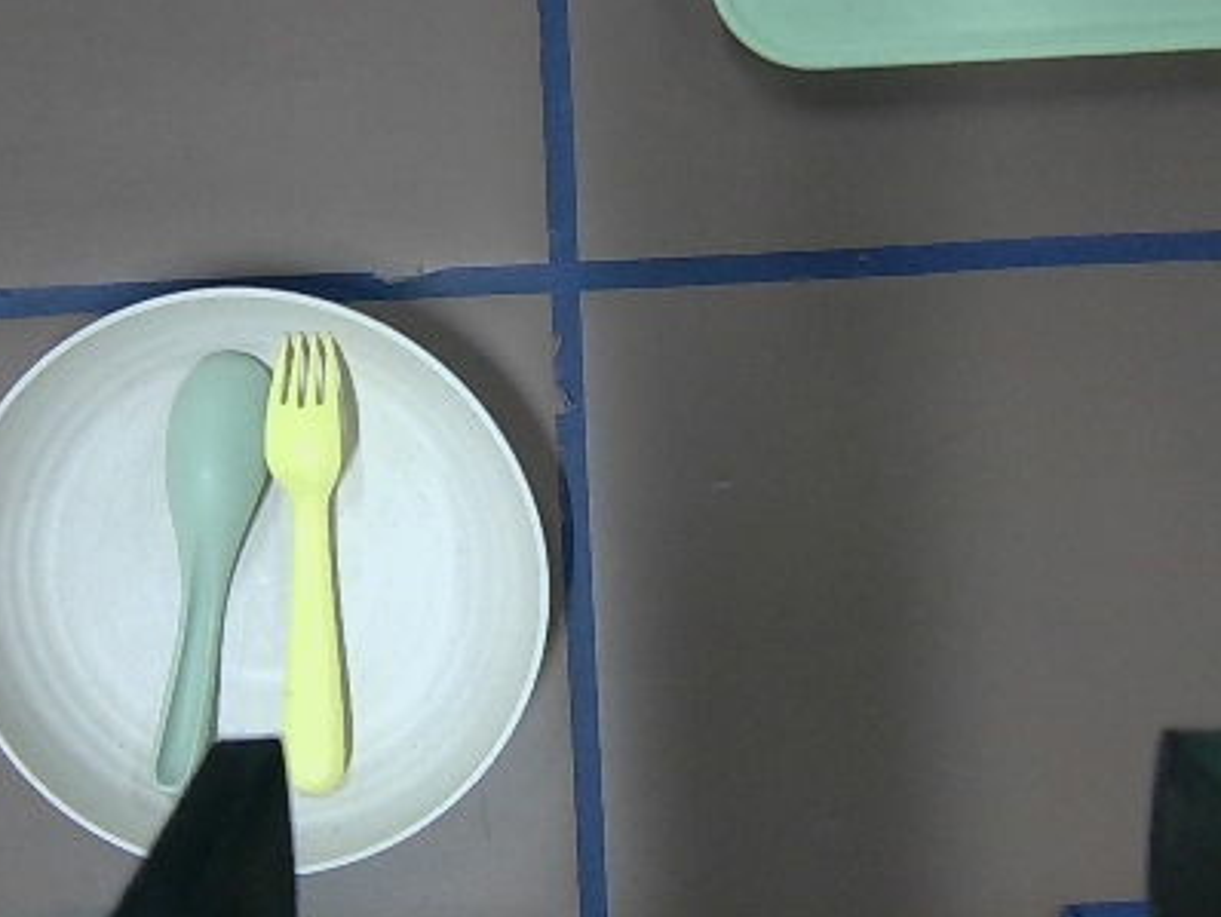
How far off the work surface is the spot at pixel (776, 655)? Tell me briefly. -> The spot at pixel (776, 655) is 0.0 centimetres above the work surface.
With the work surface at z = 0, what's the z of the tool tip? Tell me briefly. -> The fingertips are 32.9 centimetres off the work surface.
